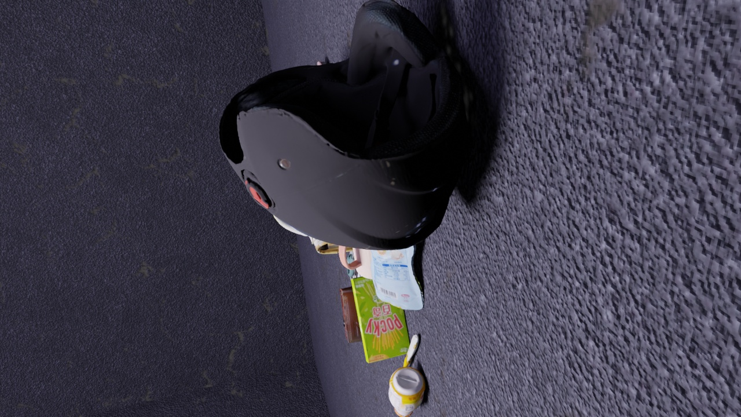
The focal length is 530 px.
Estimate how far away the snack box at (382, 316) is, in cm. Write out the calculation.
Endpoints: (362, 277), (378, 361)
Physical size: about 15.7 cm
Apparent size = sqrt((378 - 362)^2 + (361 - 277)^2) = 86 px
Depth = focal length * physical size / apparent size = 530 * 15.7 / 86 = 96.8 cm
